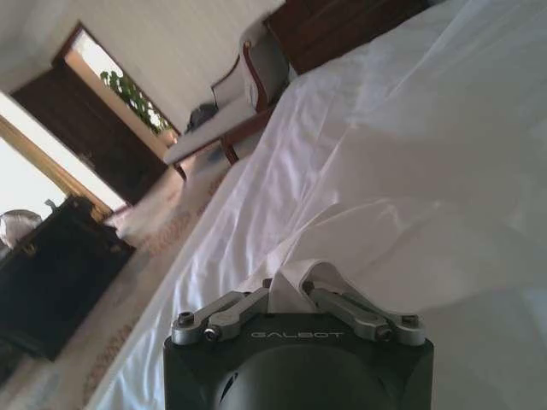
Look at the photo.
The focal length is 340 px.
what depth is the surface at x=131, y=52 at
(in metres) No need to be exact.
3.96
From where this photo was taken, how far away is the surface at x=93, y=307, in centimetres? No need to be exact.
299
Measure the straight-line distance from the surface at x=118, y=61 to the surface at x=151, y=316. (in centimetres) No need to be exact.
394
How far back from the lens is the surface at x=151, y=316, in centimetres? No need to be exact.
118
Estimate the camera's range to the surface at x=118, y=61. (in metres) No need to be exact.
4.11
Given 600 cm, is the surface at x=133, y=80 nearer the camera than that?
Yes.
